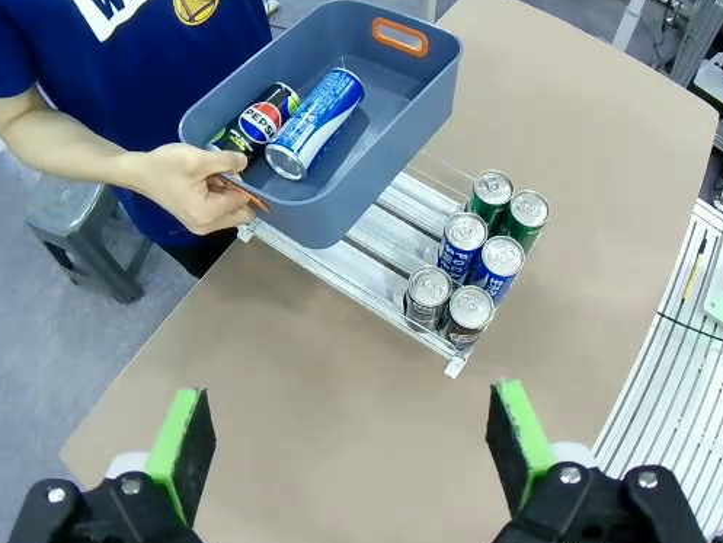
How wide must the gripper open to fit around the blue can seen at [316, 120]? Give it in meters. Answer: about 0.045 m
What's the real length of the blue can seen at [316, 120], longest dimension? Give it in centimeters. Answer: about 13.8 cm
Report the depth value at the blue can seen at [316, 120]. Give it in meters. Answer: about 0.534 m
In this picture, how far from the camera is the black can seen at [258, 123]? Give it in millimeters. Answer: about 540 mm
